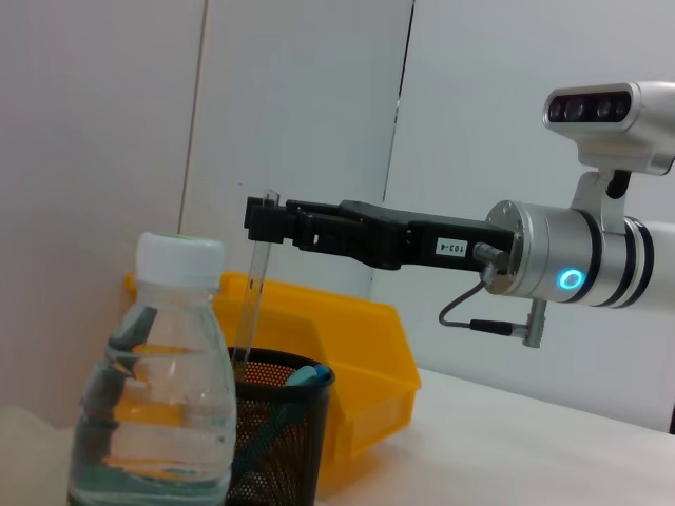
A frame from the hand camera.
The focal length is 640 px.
Operator: In this picture, how far from the camera is the spot at pixel column 575, row 174? Roughly is fine.
Robot: 79 cm
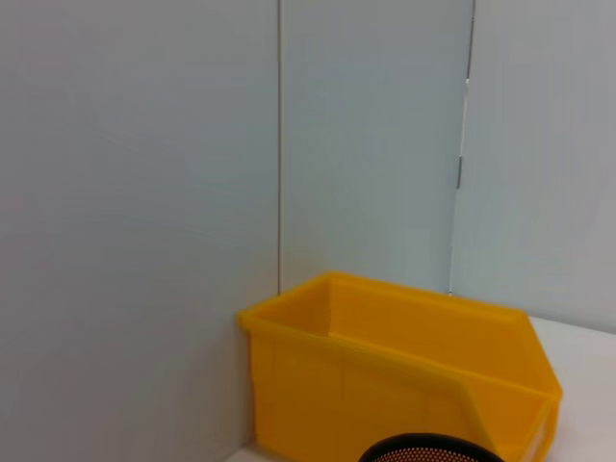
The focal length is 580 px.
Operator: In this picture, how far from the camera is the bin at column 405, row 376? Roughly is fine.
Robot: 38 cm
